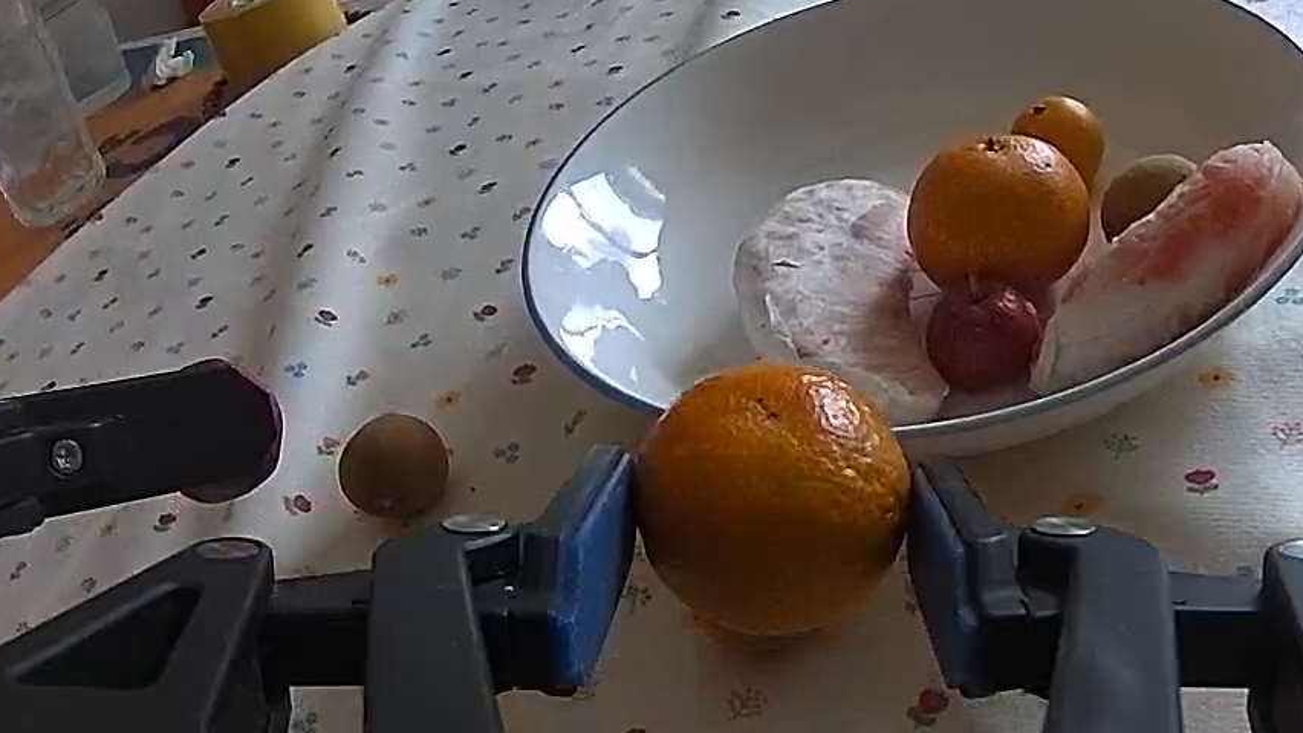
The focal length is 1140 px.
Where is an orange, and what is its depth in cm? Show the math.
Pixel: (773, 485)
Opposite edges: (667, 411), (874, 583)
Size in pixels = sqrt((874 - 667)^2 + (583 - 411)^2) = 269 px
Physical size: about 3.2 cm
Distance = focal length * physical size / size in pixels = 1140 * 3.2 / 269 = 13.6 cm
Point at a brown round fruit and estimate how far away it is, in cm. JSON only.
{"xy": [390, 472], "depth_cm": 25.8}
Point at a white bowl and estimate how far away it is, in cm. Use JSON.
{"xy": [858, 84], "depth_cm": 35.7}
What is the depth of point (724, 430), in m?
0.13
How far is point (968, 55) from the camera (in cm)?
35.2
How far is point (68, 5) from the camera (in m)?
0.65
